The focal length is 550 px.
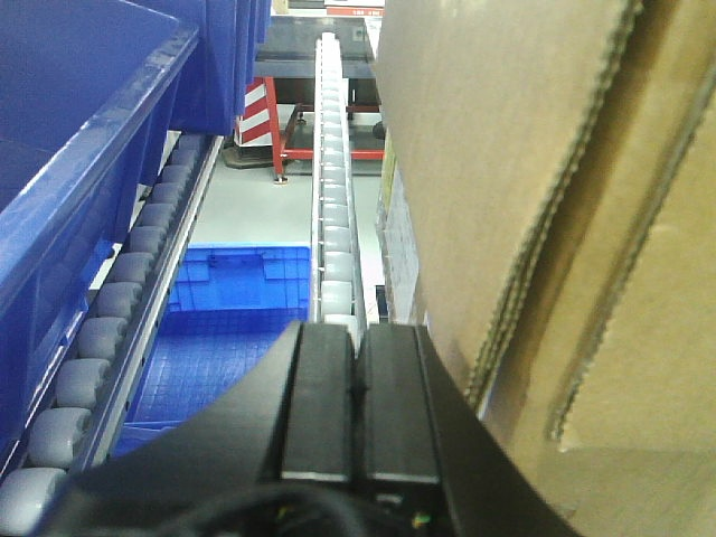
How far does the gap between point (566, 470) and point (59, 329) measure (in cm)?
29.8

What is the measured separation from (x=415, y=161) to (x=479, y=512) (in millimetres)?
152

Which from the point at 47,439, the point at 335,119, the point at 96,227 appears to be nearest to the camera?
the point at 47,439

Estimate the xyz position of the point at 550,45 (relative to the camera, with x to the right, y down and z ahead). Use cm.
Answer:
(3.7, -3.6, 10.1)

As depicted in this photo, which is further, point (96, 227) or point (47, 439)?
point (96, 227)

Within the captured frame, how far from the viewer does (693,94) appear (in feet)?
0.26

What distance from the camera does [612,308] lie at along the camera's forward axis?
9.7 cm

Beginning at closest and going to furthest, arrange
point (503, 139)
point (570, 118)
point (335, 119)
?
point (570, 118) → point (503, 139) → point (335, 119)

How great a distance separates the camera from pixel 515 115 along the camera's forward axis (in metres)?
0.11

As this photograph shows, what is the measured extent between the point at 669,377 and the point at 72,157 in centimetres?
24.4

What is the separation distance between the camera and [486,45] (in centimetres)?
13.4

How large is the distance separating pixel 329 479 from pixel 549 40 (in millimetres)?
84

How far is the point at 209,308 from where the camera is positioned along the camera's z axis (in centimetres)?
104.1

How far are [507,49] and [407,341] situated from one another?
6.7cm

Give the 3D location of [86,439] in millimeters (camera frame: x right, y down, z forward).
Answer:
(-145, 111, 313)

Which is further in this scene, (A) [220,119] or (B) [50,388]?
(A) [220,119]

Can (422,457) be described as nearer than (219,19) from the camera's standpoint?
Yes

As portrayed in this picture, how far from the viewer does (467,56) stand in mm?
149

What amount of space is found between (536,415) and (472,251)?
3.9 cm

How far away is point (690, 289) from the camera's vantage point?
0.09m

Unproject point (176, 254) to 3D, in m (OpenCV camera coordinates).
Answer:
(-0.146, 0.010, 0.479)

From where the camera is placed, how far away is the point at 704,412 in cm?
11.5

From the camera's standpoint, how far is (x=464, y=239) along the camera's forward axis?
137 mm
